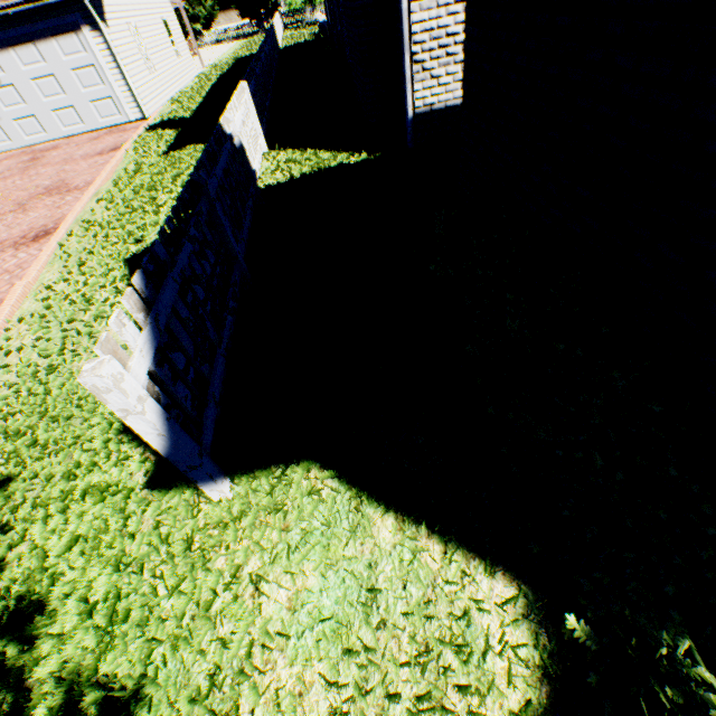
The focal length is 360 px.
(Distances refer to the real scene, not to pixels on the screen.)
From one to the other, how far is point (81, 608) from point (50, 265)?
258 inches

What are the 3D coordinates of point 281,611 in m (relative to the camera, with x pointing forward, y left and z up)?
(2.25, 0.48, -1.59)

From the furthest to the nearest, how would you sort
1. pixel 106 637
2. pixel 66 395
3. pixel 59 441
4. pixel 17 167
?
pixel 17 167 > pixel 66 395 > pixel 59 441 > pixel 106 637

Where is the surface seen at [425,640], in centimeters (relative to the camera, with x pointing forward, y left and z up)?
(204, -39, -161)

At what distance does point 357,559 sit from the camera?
7.75 feet

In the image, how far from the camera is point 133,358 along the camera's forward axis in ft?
6.58

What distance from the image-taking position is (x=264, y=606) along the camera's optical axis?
7.46 feet

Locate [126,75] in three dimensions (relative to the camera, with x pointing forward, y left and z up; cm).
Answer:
(1263, 815, 997)

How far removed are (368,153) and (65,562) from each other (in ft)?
24.4

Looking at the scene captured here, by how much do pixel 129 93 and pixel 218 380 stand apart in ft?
51.9

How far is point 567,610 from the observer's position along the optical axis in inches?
73.0

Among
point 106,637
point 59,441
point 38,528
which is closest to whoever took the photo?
point 106,637

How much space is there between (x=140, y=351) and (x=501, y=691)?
2632mm

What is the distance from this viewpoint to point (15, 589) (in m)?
3.02

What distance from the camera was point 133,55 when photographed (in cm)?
1330

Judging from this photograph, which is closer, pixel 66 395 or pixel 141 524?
pixel 141 524

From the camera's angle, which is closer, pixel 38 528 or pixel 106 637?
pixel 106 637

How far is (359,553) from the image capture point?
238 cm

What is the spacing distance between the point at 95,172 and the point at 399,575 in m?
12.5

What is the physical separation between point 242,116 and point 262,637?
745cm

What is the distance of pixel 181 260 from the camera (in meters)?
2.81

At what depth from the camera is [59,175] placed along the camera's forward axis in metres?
10.4

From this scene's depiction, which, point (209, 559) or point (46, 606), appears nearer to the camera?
point (209, 559)
